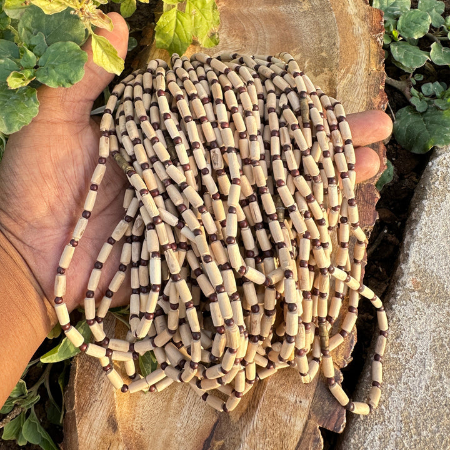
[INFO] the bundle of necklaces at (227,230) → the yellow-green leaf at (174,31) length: 135 millimetres.
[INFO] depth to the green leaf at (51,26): 422 millimetres.
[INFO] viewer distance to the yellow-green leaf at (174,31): 464 millimetres.
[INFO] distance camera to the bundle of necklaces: 411 millimetres.
